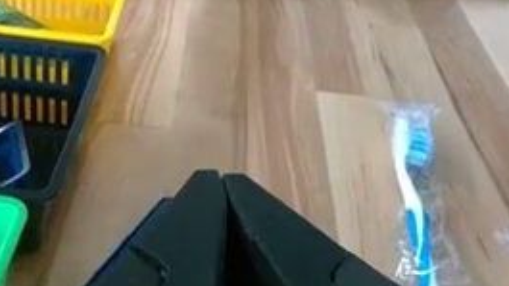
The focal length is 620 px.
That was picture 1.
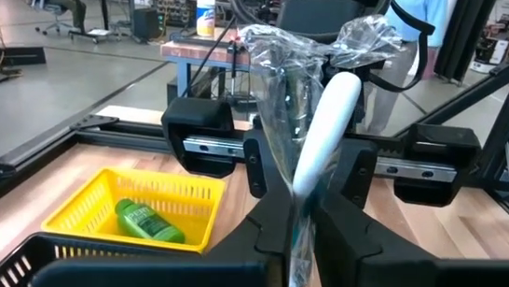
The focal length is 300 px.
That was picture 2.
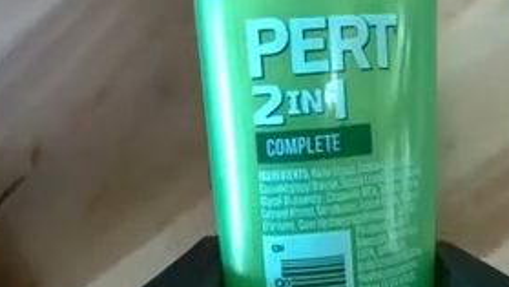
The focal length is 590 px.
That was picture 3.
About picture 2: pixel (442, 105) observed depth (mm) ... 469
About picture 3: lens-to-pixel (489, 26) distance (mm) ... 106
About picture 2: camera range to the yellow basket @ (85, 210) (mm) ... 341
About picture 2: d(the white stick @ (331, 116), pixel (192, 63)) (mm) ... 1603
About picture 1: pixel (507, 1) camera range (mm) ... 560
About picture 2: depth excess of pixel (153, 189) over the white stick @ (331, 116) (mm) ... 293
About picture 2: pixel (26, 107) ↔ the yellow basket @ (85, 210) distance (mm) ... 3230
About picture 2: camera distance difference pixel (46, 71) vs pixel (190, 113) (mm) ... 3756
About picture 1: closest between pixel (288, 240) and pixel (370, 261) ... pixel (288, 240)
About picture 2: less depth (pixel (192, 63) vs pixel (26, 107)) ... pixel (192, 63)
